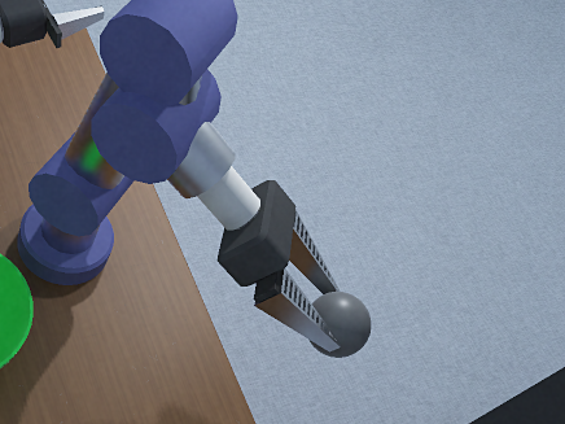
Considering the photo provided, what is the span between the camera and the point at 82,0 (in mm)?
2138

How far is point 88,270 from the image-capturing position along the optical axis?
82.7cm

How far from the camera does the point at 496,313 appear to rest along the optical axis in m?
2.09

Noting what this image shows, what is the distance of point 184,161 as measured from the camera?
2.096 ft

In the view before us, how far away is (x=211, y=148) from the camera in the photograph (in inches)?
25.48

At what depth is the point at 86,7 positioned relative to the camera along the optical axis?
2.13 m

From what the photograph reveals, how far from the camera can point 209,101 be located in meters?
0.65

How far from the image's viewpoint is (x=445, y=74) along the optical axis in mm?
2640
